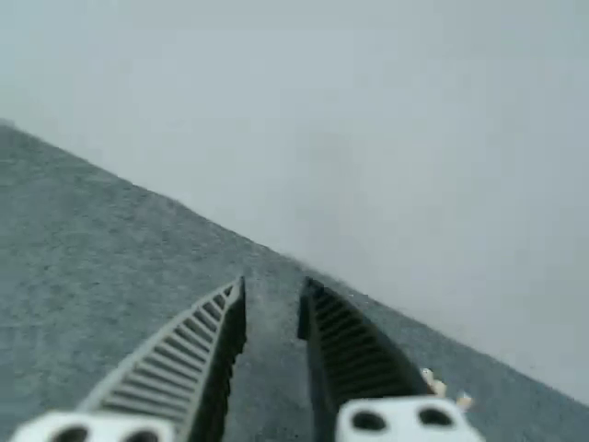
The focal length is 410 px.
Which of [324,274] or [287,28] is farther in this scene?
[324,274]

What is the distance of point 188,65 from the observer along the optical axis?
0.39 m

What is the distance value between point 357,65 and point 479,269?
261 mm

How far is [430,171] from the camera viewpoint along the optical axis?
0.40 meters

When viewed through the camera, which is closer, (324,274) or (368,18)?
(368,18)

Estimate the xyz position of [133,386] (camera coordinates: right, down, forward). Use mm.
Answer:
(-31, 32, 82)

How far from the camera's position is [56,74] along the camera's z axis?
1.390 ft

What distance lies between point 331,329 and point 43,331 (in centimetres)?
31.6

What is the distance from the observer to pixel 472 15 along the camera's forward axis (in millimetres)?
309

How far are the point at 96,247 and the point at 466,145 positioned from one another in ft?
1.18

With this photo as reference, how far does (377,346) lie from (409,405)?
20 mm

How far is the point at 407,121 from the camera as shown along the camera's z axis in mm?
372

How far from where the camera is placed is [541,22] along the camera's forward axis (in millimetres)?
302

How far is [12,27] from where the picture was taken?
1.311ft

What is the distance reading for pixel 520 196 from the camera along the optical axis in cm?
39.4

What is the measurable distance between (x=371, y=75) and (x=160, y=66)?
0.646 feet

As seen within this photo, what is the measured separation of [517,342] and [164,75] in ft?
1.67

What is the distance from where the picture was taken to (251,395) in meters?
0.35

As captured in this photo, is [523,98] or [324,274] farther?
[324,274]

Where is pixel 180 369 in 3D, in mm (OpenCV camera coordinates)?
(-24, 30, 87)

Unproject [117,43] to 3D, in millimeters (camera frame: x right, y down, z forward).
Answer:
(-164, -167, 388)
